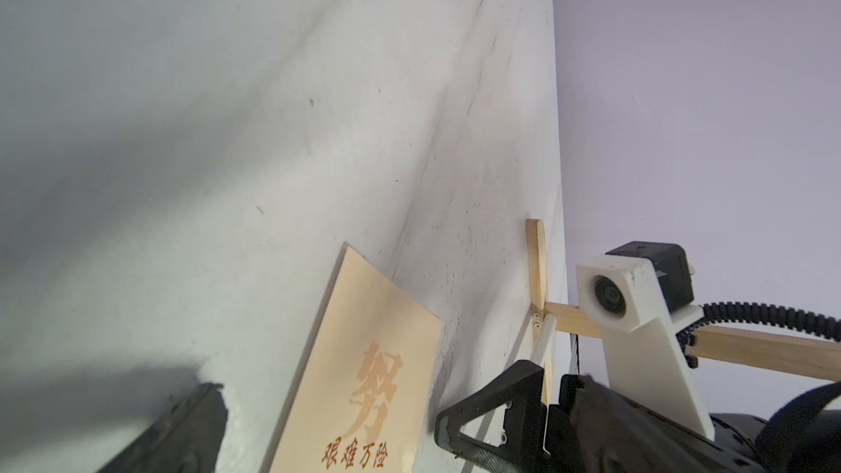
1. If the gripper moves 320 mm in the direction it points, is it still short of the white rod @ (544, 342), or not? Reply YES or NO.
NO.
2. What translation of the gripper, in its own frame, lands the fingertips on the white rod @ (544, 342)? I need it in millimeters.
Right: 138 mm / down: 193 mm / forward: 199 mm.
